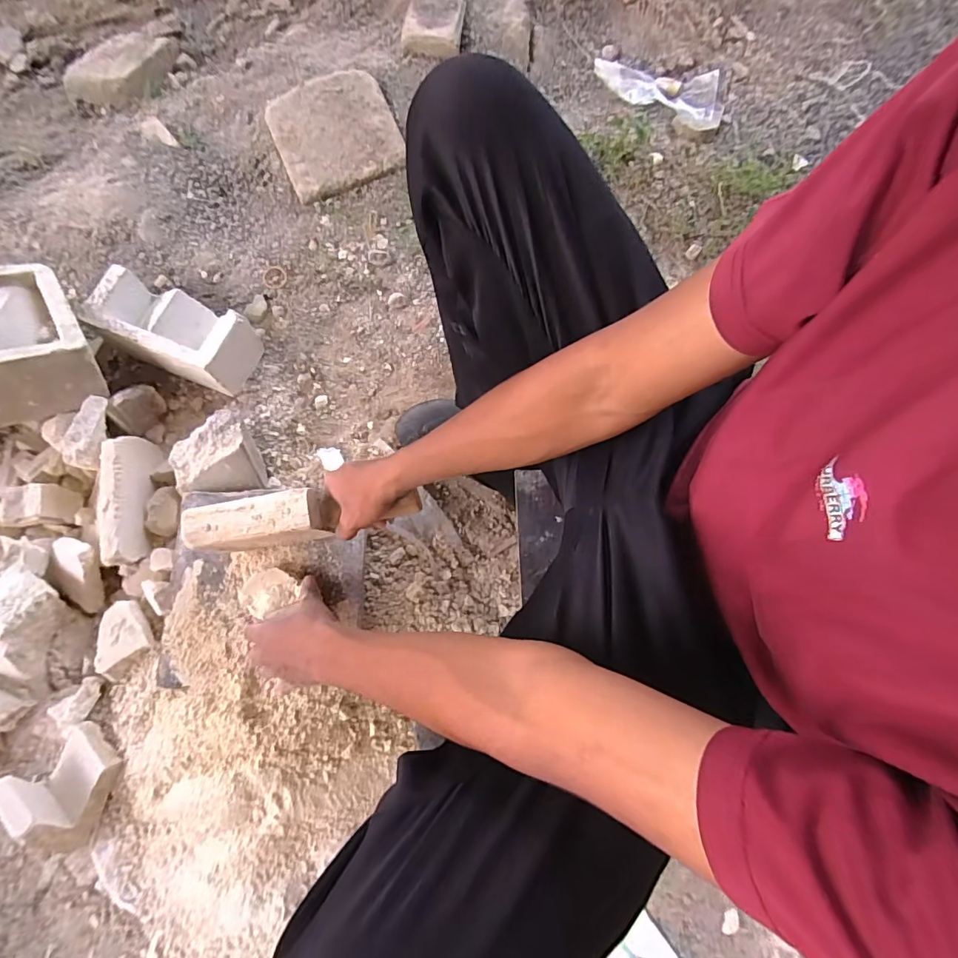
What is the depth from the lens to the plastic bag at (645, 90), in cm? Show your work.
Opposite edges: (594, 72), (727, 84)
Real size parallel to the image plane ≈ 25.1 cm
Apparent size = √((727 - 594)² + (84 - 72)²) = 134 px
Focal length ≈ 470 px
Depth = focal length · real size / apparent size = 470 · 25.1 / 134 = 88.0 cm
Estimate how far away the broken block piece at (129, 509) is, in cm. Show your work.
Opposite edges: (133, 436), (110, 567)
Real size parallel to the image plane ≈ 18.1 cm
Apparent size = √((133 - 110)² + (567 - 436)²) = 133 px
Depth = focal length · real size / apparent size = 470 · 18.1 / 133 = 64.0 cm
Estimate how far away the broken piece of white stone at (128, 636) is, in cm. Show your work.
Opposite edges: (118, 600), (118, 681)
Real size parallel to the image plane ≈ 10.4 cm
Apparent size = 681 - 600 = 81 px
Depth = focal length · real size / apparent size = 470 · 10.4 / 81 = 60.3 cm
